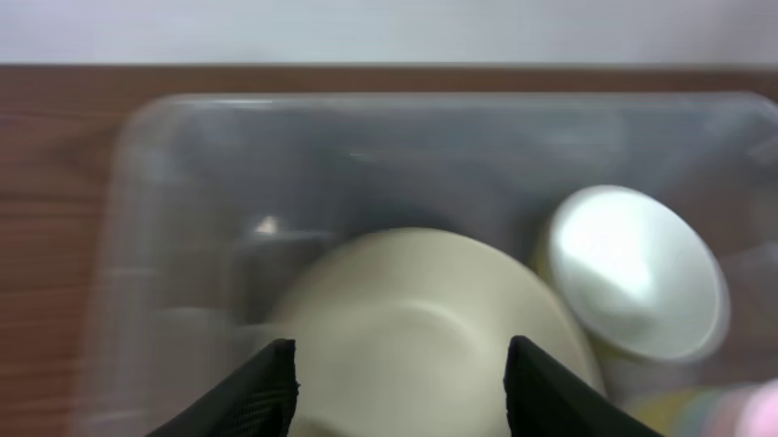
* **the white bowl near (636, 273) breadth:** 13.1 cm
